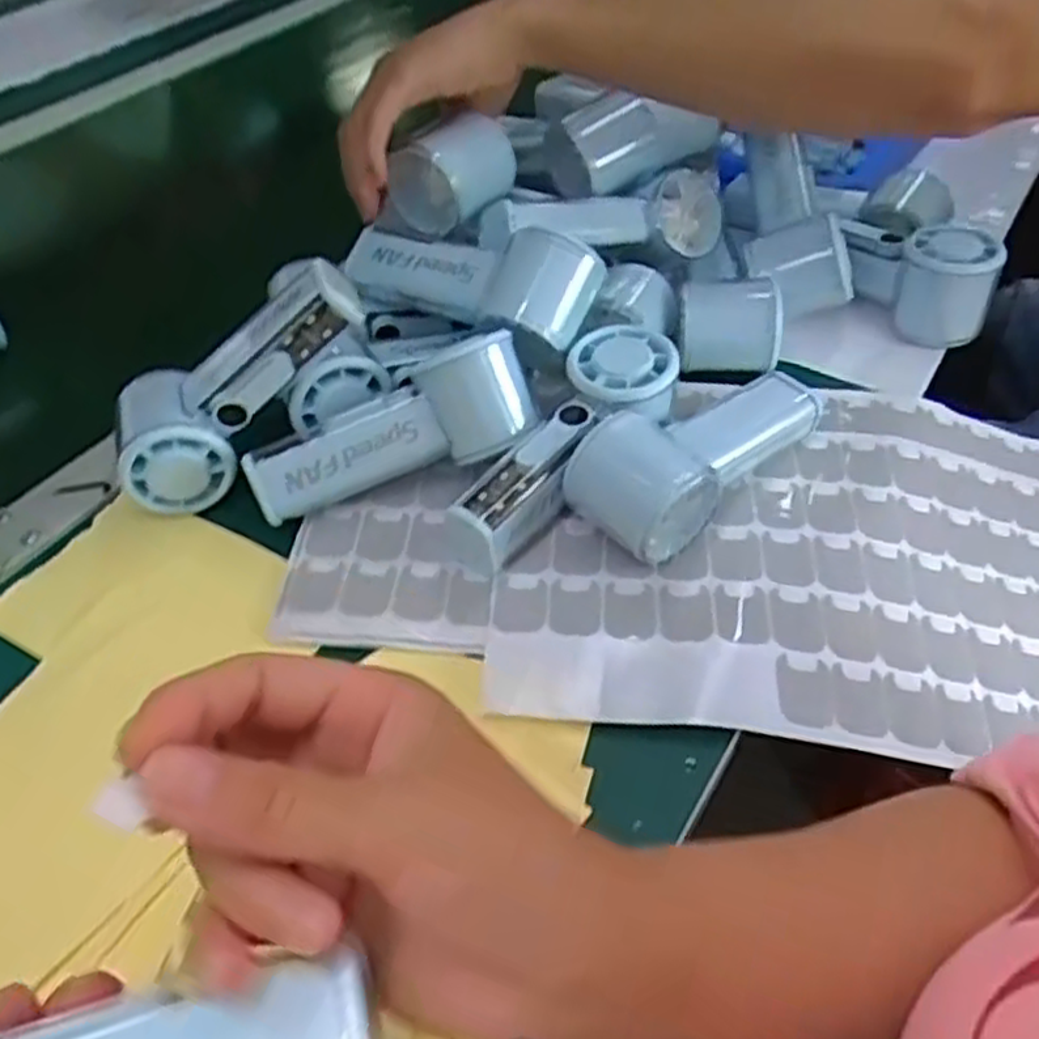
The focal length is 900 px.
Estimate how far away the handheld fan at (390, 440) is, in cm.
47.5
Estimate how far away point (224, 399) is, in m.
0.453
